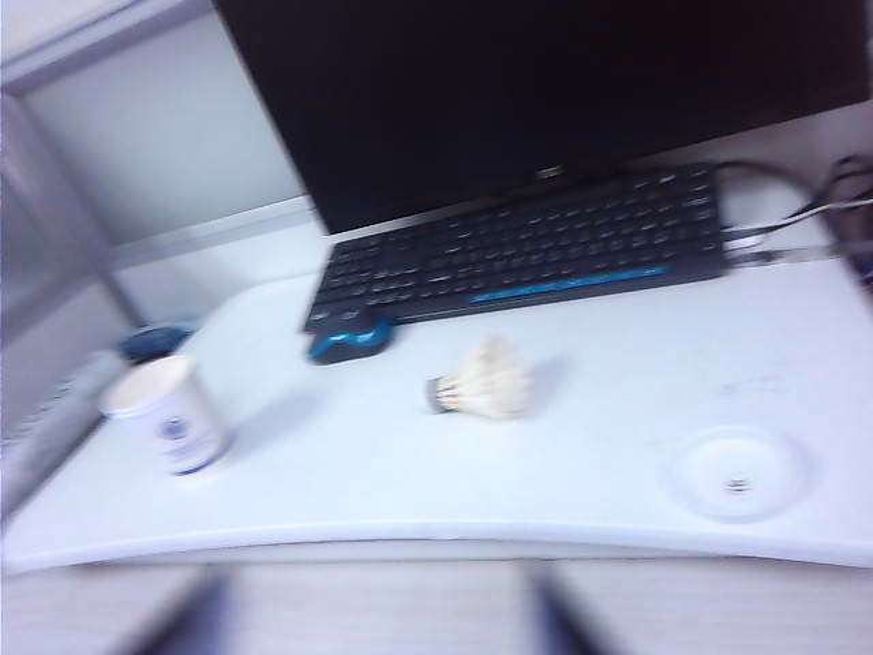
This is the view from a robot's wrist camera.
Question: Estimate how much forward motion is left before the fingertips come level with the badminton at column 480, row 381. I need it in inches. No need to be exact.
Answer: 12 in

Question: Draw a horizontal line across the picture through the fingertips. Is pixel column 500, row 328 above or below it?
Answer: Above

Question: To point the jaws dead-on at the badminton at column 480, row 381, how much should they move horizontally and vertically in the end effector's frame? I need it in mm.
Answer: Right by 29 mm, down by 188 mm

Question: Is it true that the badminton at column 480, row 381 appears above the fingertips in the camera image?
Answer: Yes

